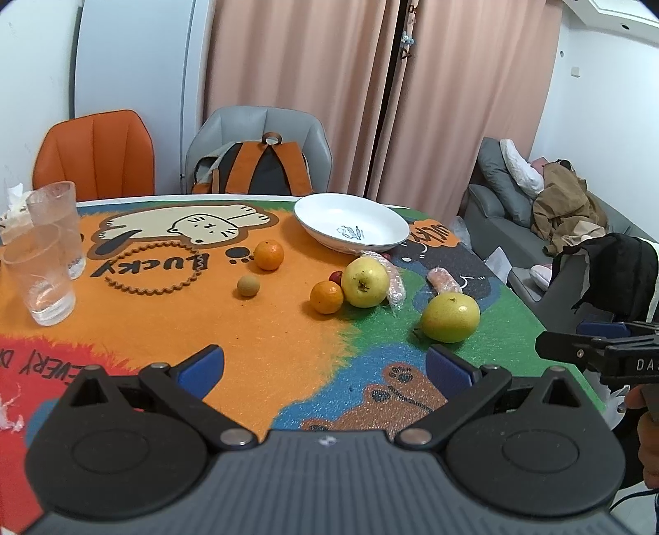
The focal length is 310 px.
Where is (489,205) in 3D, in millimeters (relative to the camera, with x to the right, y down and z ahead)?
(1144, -483, 1893)

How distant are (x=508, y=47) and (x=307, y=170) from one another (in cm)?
191.0

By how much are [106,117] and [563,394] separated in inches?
50.65

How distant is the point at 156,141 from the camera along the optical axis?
96.1cm

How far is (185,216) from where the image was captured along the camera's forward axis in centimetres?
51.3

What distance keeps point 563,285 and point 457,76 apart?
142.9cm

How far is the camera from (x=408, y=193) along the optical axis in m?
1.932

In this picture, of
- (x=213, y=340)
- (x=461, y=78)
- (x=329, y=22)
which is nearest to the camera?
(x=213, y=340)

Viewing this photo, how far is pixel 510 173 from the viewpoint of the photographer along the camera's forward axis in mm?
1868

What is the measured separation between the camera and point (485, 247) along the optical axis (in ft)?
6.197

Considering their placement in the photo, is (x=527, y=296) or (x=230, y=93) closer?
(x=527, y=296)

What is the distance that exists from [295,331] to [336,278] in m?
0.102

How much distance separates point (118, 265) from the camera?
0.367 m

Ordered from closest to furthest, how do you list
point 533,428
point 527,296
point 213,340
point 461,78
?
point 533,428 → point 213,340 → point 527,296 → point 461,78

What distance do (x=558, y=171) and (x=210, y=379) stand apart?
2.499 metres

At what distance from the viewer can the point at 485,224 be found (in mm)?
1897

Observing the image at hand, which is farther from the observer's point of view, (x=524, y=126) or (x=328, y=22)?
(x=524, y=126)

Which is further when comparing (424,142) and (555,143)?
(555,143)

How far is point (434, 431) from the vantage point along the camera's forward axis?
2.42 inches

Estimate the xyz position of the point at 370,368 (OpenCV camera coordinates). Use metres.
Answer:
(0.046, 0.098, 0.306)

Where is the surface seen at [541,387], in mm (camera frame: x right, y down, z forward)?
(66, 35, 72)

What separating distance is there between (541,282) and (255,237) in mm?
1150

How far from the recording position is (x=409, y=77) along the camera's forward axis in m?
1.445
